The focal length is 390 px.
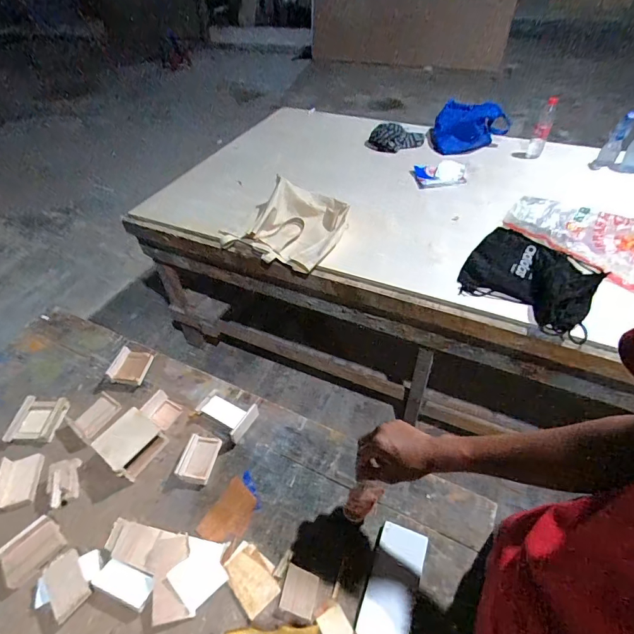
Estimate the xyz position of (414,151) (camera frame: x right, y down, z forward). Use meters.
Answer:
(0.504, -0.852, 2.025)

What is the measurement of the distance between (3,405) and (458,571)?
1014mm

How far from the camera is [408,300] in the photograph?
1.11 meters

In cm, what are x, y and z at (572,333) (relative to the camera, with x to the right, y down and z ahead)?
(64.3, 4.1, 98.7)

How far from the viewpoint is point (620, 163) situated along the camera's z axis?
5.214 feet

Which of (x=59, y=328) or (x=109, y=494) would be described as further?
(x=59, y=328)

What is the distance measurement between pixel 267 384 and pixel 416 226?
101.9 cm

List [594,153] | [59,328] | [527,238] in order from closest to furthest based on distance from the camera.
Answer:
[59,328] < [527,238] < [594,153]

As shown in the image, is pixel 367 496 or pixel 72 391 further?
pixel 72 391

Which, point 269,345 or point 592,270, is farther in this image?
point 269,345

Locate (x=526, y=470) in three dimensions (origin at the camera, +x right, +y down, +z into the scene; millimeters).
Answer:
(271, 197, 506)

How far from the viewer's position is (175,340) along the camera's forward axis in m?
2.17

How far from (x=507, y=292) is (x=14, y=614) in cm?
123.9

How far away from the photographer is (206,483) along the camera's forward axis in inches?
29.49

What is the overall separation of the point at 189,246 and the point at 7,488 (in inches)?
35.71

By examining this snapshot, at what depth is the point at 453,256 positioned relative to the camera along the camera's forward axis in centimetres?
133.6

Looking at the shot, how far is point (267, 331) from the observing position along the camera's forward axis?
200.3 cm

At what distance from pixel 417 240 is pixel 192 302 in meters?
1.13

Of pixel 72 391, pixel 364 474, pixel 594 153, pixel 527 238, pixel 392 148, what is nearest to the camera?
pixel 364 474

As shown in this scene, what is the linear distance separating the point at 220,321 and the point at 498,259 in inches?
46.41

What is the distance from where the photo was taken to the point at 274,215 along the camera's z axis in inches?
51.20

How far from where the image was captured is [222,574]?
2.114 feet

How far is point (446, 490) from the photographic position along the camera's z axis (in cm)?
72.1
